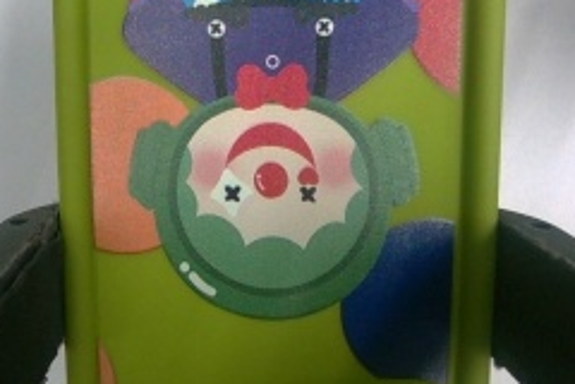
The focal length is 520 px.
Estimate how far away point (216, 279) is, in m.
0.084
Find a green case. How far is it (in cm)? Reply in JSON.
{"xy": [279, 42], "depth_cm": 8.1}
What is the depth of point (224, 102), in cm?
8.2
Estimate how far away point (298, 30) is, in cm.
8.1
